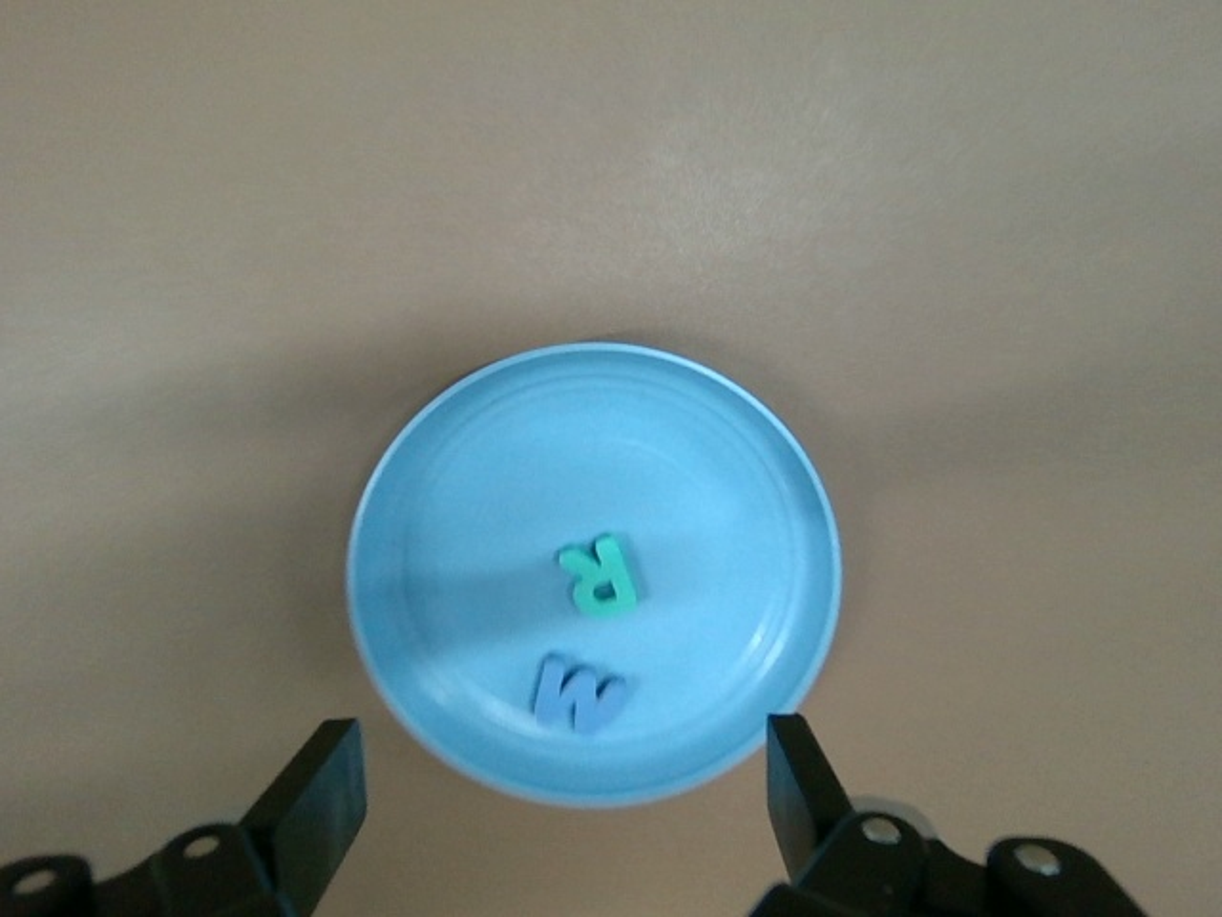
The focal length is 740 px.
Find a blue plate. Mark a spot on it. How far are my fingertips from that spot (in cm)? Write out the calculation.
Where the fingertips would meet: pixel (566, 730), depth ~ 16.4 cm
Blue plate: pixel (459, 516), depth ~ 30.8 cm
Forward = object depth - fingertip depth = 30.8 - 16.4 = 14.4 cm
Right of the fingertips ~ -5.4 cm
Down from the fingertips ~ -3.7 cm
Straight-line distance = sqrt(forward**2 + right**2 + down**2) = sqrt(14.4**2 + (-5.4)**2 + (-3.7)**2) = 15.8 cm
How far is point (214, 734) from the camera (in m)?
0.334
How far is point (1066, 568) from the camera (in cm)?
33.1
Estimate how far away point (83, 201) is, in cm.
28.2
